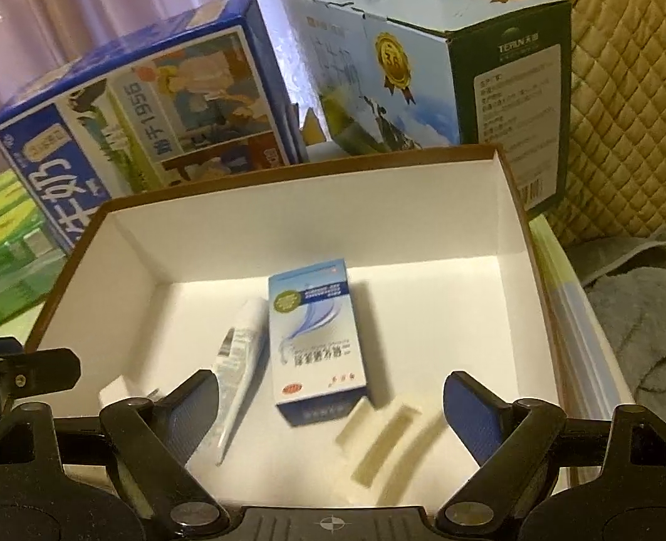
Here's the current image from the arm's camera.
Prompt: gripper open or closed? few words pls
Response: Wide open

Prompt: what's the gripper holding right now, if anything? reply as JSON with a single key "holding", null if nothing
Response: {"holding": null}

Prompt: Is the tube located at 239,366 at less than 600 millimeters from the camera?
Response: yes

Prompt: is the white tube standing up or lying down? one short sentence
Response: The white tube is lying down.

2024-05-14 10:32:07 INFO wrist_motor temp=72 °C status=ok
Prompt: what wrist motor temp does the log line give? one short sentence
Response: The log gives a wrist motor temperature of 72 °C.

